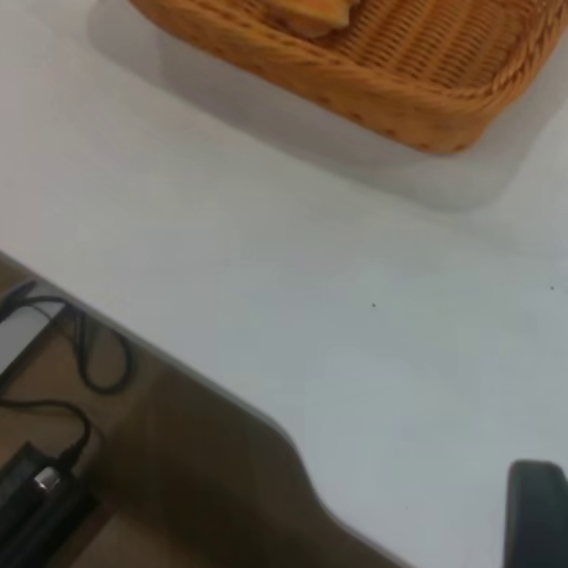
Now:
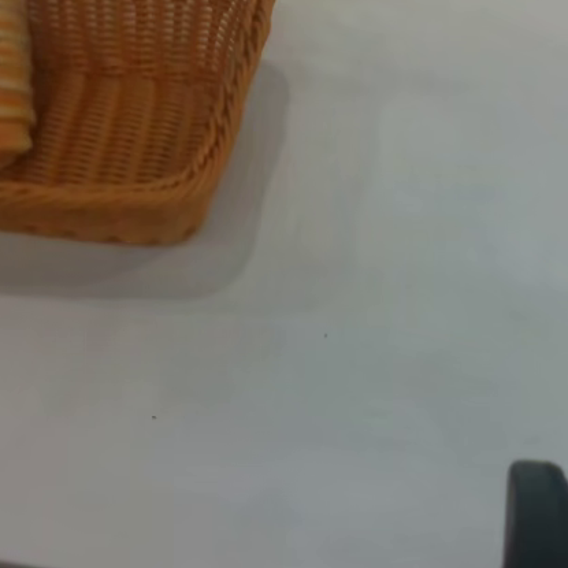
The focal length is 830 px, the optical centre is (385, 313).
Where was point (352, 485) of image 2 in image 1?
[532, 434]
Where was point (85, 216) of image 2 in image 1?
[378, 103]
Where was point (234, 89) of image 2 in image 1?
[555, 21]
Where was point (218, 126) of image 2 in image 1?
[528, 53]
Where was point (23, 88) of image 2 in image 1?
out of view
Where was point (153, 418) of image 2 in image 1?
[373, 305]
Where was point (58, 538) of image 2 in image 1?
[263, 378]
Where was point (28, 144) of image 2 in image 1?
[345, 21]
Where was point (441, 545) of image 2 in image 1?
out of view
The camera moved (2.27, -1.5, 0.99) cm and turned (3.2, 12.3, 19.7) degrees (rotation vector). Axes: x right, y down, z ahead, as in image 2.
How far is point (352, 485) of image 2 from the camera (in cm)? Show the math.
Match in image 1: (532, 434)
Lens distortion: small
With the camera's turn undone = (532, 434) rotated by (-3.2, -12.3, -19.7) degrees = (396, 452)
Shift in x = 396 - 352 = 44 px
Pixels from centre = 396 - 385 = 11 px
Depth = (focal length * move right - pixels from centre * move ahead) / shift = (830 * 2.27 - 11 * 0.99) / 44 = (1884.1 - 10.89) / 44 = 1873.21 / 44 = 42.6 cm
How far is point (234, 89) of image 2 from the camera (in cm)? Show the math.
Match in image 1: (555, 21)
Lens distortion: small
With the camera's turn undone = (555, 21) rotated by (-3.2, -12.3, -19.7) degrees = (279, 65)
Shift in x = 279 - 234 = 45 px
Pixels from centre = 279 - 385 = -106 px
Depth = (focal length * move right - pixels from centre * move ahead) / shift = (830 * 2.27 - (-106) * 0.99) / 45 = (1884.1 - (-104.94)) / 45 = 1989.04 / 45 = 44.2 cm
